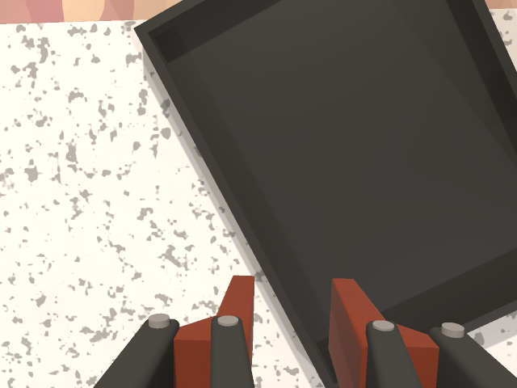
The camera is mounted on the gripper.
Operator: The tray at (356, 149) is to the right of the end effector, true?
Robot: Yes.
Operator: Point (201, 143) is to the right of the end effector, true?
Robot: No.
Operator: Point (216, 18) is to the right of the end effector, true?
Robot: No.
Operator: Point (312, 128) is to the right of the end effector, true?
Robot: Yes.
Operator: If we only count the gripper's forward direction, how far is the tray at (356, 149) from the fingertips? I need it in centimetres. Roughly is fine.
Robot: Something like 12 cm.
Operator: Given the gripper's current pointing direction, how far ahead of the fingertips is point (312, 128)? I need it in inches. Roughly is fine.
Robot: Roughly 5 in.
